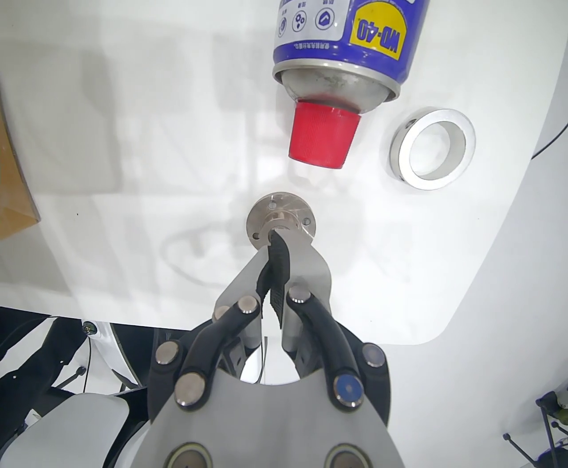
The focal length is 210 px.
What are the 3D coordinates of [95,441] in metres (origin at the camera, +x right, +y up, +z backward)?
(-0.293, -0.330, -0.324)

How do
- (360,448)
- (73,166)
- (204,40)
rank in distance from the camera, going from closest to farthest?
(360,448), (204,40), (73,166)

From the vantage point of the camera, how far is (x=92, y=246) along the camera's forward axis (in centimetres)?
21.0

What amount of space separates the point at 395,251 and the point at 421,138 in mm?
95

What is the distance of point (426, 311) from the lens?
21.3 cm

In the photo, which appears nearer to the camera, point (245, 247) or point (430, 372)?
point (245, 247)

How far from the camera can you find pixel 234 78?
138 millimetres

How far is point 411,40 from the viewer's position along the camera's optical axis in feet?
0.257

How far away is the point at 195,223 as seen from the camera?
0.190m

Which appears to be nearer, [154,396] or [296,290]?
[154,396]

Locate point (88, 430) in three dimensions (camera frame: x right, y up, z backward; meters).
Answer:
(-0.315, -0.323, -0.337)

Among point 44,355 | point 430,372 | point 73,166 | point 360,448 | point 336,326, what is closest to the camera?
point 360,448

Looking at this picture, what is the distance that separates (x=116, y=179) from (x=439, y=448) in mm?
2432

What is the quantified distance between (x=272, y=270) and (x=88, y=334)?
2.599ft

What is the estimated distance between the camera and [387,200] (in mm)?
167

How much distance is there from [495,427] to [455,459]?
1.368 ft

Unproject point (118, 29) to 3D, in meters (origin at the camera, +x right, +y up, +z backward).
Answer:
(-0.104, 0.140, -0.126)

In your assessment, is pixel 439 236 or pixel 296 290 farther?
pixel 439 236

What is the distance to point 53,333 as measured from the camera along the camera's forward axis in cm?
69.9

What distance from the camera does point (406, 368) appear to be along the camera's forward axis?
1.126 m

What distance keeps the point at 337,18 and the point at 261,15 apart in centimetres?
8.0

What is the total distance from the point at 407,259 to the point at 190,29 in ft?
0.788

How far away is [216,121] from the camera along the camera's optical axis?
151mm
